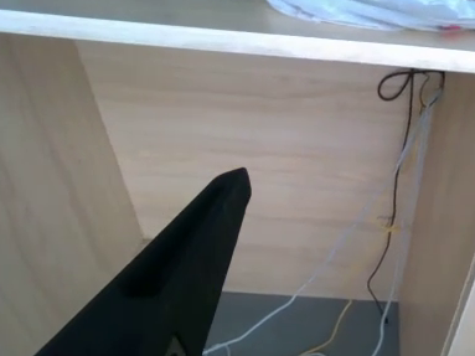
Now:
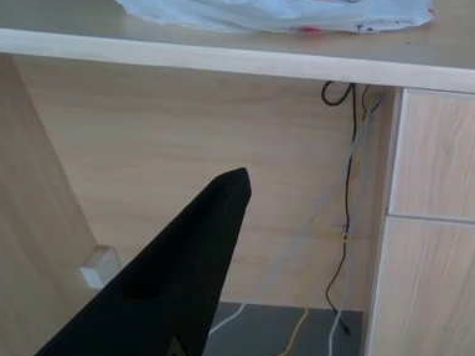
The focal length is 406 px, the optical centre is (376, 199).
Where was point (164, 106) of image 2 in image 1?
[224, 100]
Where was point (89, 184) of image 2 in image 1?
[142, 178]
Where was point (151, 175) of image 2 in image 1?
[205, 169]
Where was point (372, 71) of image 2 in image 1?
out of view
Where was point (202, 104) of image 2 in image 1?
[263, 99]
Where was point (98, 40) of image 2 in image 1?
[263, 35]
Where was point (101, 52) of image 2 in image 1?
[263, 46]
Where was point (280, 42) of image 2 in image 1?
[429, 38]
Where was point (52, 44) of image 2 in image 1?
[218, 38]
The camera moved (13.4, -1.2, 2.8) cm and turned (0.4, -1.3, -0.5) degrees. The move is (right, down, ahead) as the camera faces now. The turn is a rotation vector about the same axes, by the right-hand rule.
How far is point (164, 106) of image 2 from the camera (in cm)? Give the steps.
In image 1: (224, 100)
Lens distortion: small
Without the rotation = (224, 100) rotated by (-0.4, 1.3, 0.5) degrees = (236, 103)
Parallax in x = 236 - 164 = 72 px
Pixels from centre = 236 - 376 = -140 px
Depth = (focal length * move right - pixels from centre * move ahead) / parallax = (406 * 13.4 - (-140) * 2.8) / 72 = (5440.4 - (-392)) / 72 = 5832.4 / 72 = 81.0 cm
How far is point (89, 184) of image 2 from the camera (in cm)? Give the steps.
In image 1: (142, 178)
Lens distortion: small
Without the rotation = (142, 178) rotated by (-0.4, 1.3, 0.5) degrees = (154, 179)
Parallax in x = 154 - 89 = 65 px
Pixels from centre = 154 - 376 = -222 px
Depth = (focal length * move right - pixels from centre * move ahead) / parallax = (406 * 13.4 - (-222) * 2.8) / 65 = (5440.4 - (-621.6)) / 65 = 6062 / 65 = 93.3 cm
